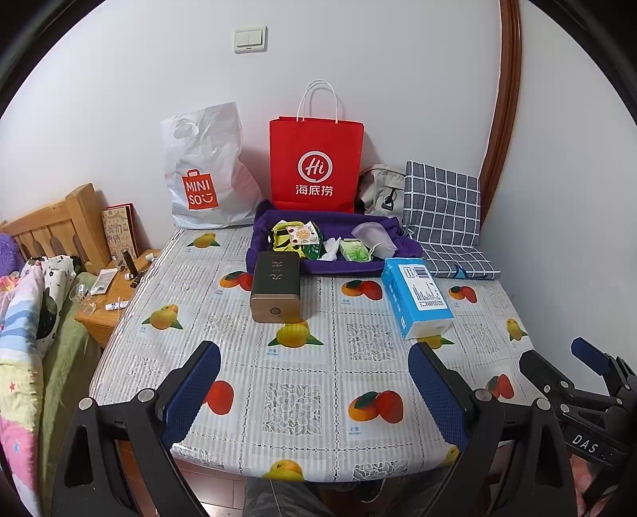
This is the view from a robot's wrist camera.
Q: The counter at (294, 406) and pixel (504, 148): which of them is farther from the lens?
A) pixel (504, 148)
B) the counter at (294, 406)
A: A
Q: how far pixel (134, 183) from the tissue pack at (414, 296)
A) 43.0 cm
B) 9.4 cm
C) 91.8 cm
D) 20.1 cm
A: C
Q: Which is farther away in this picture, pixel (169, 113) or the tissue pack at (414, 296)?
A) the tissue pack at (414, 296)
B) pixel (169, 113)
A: B
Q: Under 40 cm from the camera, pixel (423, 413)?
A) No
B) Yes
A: B
